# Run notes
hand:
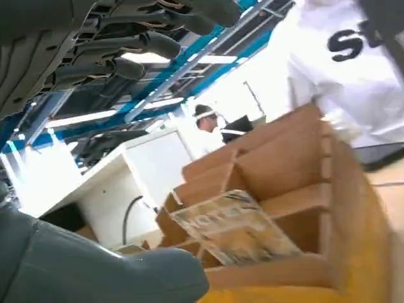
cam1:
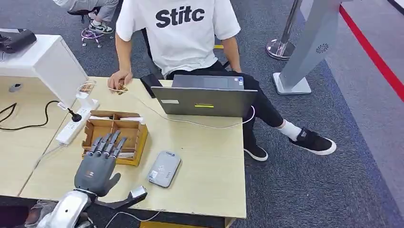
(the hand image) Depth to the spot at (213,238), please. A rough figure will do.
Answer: The z-distance from the camera to the spot at (213,238) is 173 millimetres.
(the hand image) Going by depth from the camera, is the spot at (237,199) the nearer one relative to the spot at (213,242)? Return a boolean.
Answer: true
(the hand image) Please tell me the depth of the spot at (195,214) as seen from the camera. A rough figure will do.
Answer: From the lens, the spot at (195,214) is about 165 millimetres away.
